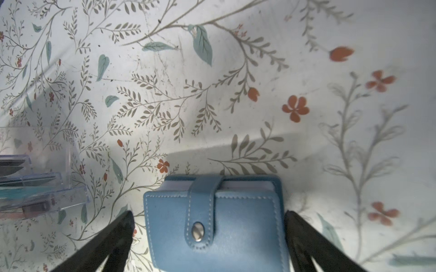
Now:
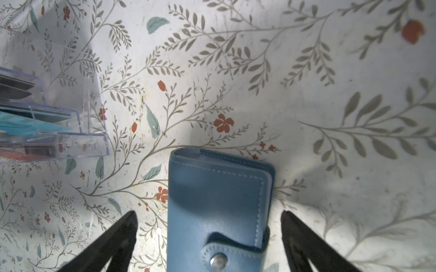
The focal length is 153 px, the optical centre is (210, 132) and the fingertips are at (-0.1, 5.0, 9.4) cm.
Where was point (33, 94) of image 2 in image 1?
[24, 167]
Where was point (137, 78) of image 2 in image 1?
[103, 139]
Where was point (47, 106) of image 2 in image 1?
[35, 174]
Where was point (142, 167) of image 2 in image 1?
[115, 208]
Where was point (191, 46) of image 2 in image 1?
[134, 113]
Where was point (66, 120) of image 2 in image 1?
[52, 180]
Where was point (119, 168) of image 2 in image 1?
[98, 212]
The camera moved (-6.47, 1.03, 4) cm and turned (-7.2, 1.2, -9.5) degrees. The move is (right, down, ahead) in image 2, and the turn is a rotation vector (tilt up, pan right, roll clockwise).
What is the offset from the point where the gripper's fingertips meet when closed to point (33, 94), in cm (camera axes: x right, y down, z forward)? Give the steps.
Match in image 1: (24, 167)
Lens distortion: small, but non-square pixels can throw off triangulation
Depth ≈ 12.2 cm
Right of the camera ≈ -14.2 cm
Down from the camera ≈ -2.9 cm
Offset = (right, down, depth) - fingertips = (-14.2, -2.9, 12.2) - (-0.1, 5.0, 9.4) = (-14.1, -7.9, 2.8) cm
Between the fingers? no
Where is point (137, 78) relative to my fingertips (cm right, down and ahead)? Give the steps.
Match in image 1: (103, 139)
Lens distortion: small
With the camera's turn undone = (103, 139) rotated by (7.2, -1.2, 9.5) degrees = (99, 101)
Parallax in x = 99 - 137 = -38 px
Pixels from centre = 99 - 210 = -111 px
Depth = (focal length × move right - pixels from centre × move ahead) / parallax = (153 × (-6.47) - (-111) × 4) / (-38) = (-989.91 - (-444)) / (-38) = -545.91 / (-38) = 14.4 cm
Right of the camera ≈ -6.8 cm
Down from the camera ≈ -4.8 cm
Offset = (right, down, depth) - fingertips = (-6.8, -4.8, 14.4) - (-0.1, 5.0, 9.4) = (-6.7, -9.8, 5.0) cm
Between the fingers? no
